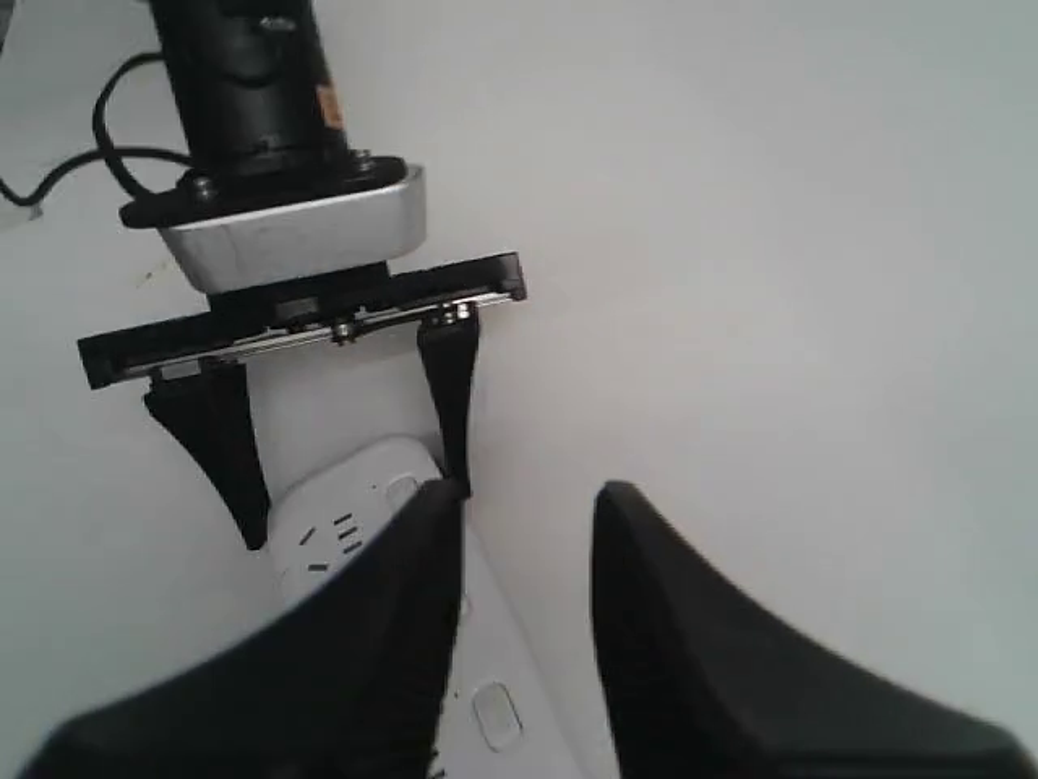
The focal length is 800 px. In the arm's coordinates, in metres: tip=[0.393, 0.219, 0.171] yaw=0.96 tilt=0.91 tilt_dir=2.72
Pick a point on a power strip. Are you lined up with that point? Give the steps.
Power strip: pixel (498, 729)
Going straight down, the gripper lands at: (638, 717)
Error right in the image ≈ -0.042 m
Error up in the image ≈ -0.006 m
Image right, in the arm's axes = (cos(yaw), sin(yaw)) = (cos(0.96), sin(0.96)) = (0.574, 0.819)
Image up, in the arm's axes = (-sin(yaw), cos(yaw)) = (-0.819, 0.574)
Move = error right × image right + error up × image up = -0.042 × (0.574, 0.819) + (-0.006) × (-0.819, 0.574) = (-0.019, -0.038) m
Target = tip + move = (0.393, 0.219) + (-0.019, -0.038) = (0.374, 0.181) m
Distance to move = √((-0.019)² + (-0.038)²) = 0.042 m
Lined up (within 0.02 m)? 0.042 ≥ 0.02, so no
